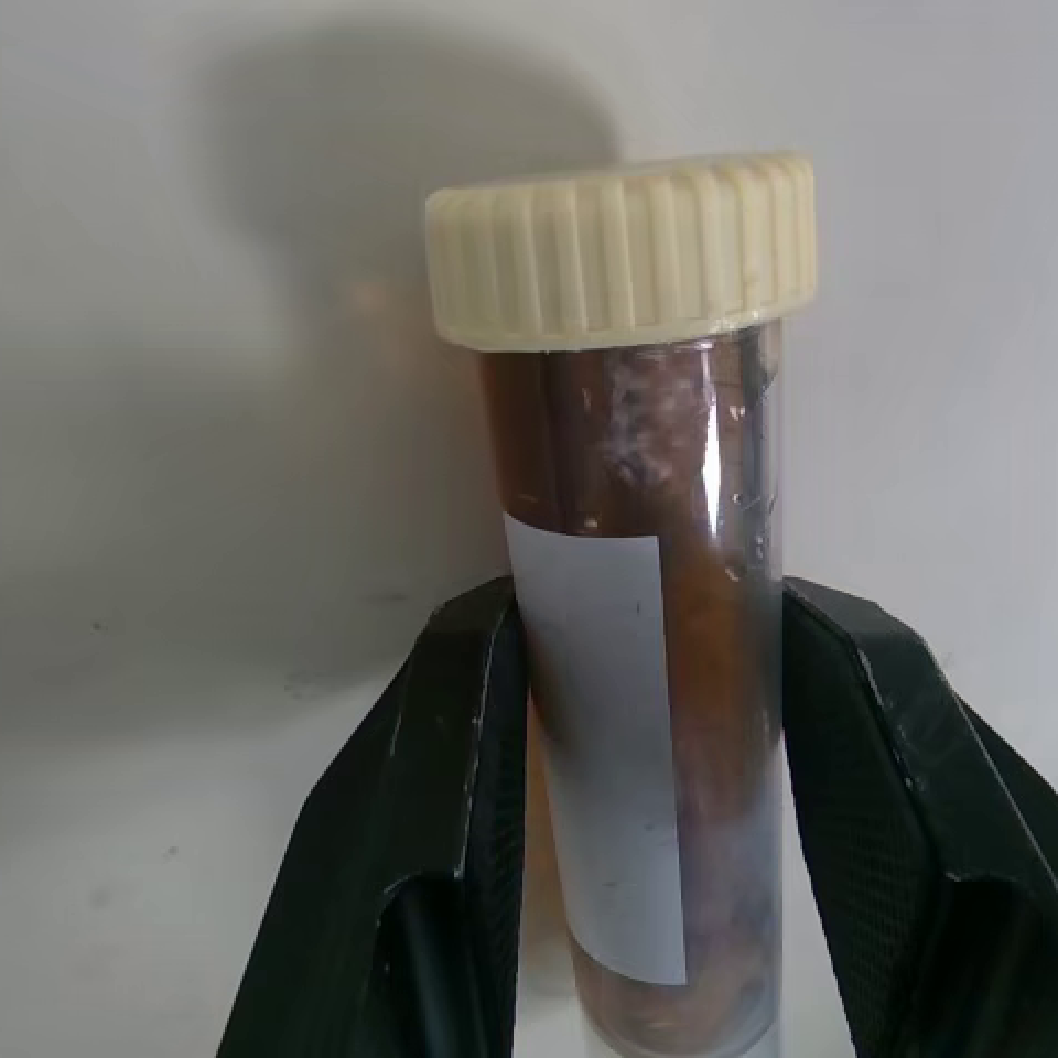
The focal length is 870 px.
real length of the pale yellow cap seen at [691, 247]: 1.4 inches
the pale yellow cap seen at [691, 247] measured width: 0.6 inches
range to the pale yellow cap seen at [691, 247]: 2.8 inches
